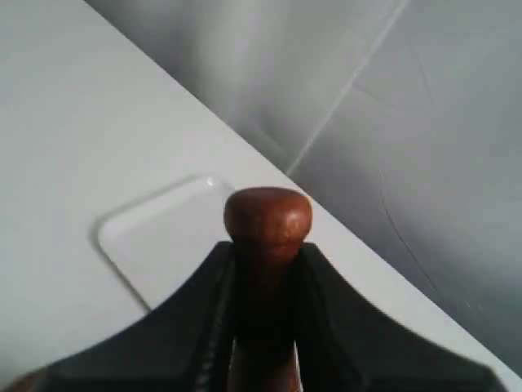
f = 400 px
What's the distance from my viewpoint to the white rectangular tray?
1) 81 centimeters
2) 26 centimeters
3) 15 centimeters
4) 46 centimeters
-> 4)
